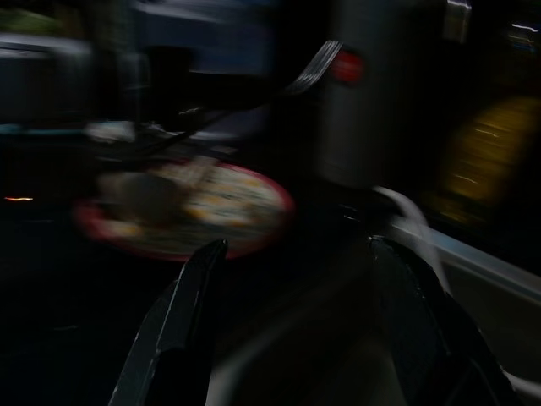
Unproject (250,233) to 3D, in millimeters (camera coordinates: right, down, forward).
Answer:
(-19, 37, 344)

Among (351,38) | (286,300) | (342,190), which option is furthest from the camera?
(342,190)

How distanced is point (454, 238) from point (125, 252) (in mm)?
372

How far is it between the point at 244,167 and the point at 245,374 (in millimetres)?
291

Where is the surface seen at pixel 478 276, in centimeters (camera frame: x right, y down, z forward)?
(24.3, 9.2, 39.6)

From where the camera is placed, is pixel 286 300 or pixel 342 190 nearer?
pixel 286 300

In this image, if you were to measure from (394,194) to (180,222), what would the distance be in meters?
0.288

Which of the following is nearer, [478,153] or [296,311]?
[296,311]

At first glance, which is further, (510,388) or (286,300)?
(286,300)

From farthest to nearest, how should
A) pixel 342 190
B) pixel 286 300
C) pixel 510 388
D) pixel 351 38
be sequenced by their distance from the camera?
pixel 342 190 → pixel 351 38 → pixel 286 300 → pixel 510 388

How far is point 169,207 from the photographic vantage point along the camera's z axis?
0.353m

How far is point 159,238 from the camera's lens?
1.051 feet

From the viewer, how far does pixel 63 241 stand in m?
0.306

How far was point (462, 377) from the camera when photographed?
65 mm

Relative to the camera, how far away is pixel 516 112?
39.0 cm

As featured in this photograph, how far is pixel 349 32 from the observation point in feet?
1.286

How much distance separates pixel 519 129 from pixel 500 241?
0.439ft

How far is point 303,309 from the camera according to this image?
13.76 inches

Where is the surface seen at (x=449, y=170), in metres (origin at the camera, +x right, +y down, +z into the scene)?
(0.233, -0.035, 0.442)

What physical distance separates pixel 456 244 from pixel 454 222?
0.098 ft

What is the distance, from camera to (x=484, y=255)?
0.398m

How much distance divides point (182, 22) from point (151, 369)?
554 mm

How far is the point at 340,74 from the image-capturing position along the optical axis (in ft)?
1.358
